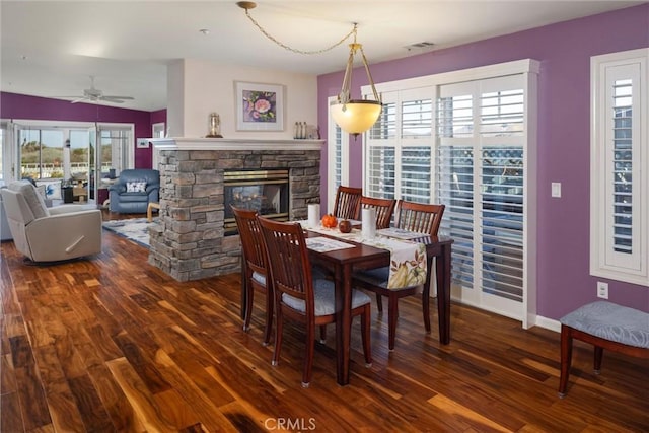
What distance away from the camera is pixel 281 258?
2941 millimetres

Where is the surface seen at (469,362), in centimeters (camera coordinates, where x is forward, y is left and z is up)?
(317, -96, -97)

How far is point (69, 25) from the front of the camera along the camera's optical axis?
3885 mm

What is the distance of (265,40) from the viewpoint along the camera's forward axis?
425cm

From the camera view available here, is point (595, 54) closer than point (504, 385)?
No

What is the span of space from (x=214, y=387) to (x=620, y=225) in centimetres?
295

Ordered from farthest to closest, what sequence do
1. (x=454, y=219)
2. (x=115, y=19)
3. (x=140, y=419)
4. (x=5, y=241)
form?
(x=5, y=241) → (x=454, y=219) → (x=115, y=19) → (x=140, y=419)

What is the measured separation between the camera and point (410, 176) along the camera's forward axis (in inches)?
190

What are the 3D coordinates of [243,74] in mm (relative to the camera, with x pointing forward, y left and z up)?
(5555, 940, 1656)

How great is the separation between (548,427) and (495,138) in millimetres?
2362

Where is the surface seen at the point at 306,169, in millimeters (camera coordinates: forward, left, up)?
(6133, 229, 601)

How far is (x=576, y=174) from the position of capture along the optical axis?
3584 mm

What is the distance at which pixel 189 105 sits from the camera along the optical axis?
17.1 feet

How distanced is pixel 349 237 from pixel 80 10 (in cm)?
256

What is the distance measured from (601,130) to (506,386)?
194cm

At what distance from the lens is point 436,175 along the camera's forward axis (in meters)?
4.53

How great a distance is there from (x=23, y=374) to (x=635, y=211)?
416 cm

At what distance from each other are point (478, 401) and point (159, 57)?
4.46 metres

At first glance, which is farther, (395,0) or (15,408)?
(395,0)

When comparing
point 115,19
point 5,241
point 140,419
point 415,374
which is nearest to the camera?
point 140,419

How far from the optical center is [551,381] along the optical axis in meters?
2.89

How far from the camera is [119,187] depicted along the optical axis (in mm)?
10234

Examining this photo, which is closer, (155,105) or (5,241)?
(5,241)
